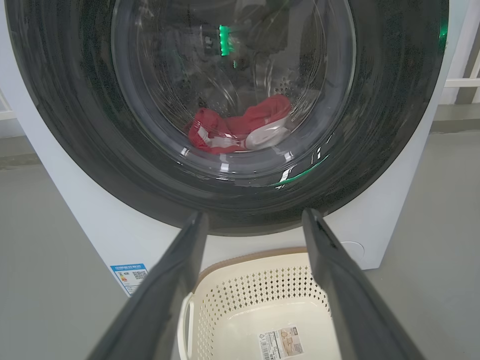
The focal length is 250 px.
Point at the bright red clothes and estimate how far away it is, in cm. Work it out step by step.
Location: (263, 112)
Endpoints: (188, 135), (287, 119)
Span in the image = sqrt((287 - 188)**2 + (135 - 119)**2) = 100 px
Real span ~ 17.3 cm
Depth = focal length * real span / span in the image = 250 * 17.3 / 100 = 43.2 cm
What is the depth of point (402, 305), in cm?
49.1
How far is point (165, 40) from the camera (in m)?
0.332
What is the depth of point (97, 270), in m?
0.610
